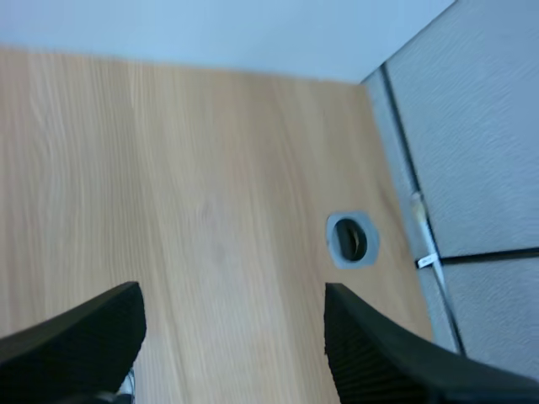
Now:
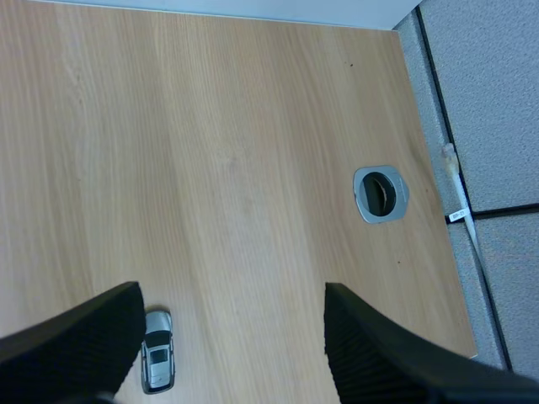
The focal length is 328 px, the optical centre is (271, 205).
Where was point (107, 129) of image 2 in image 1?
[75, 175]
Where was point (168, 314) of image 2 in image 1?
[132, 374]
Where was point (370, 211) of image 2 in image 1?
[343, 256]
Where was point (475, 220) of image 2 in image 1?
[443, 265]
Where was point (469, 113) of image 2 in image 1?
[433, 163]
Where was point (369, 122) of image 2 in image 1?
[340, 169]
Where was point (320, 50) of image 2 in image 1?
[293, 101]
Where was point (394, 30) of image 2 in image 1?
[362, 84]
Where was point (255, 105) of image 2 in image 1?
[229, 152]
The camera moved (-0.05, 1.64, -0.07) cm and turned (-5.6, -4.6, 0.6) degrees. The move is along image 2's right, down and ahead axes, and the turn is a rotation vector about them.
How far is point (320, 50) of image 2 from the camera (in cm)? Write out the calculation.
In image 1: (293, 101)
Lens distortion: small
Corrected for the turn = (293, 101) rotated by (5.6, 4.6, -0.6) degrees = (320, 63)
Parallax in y = 63 − 50 = 13 px
Pixels from centre = 63 − 205 = -142 px
Depth = (focal length × move down − pixels from centre × move ahead) ÷ parallax = (328 × 1.64 − (-142) × (-0.07)) ÷ 13 = (537.92 − 9.94) ÷ 13 = 527.98 ÷ 13 = 40.6 cm
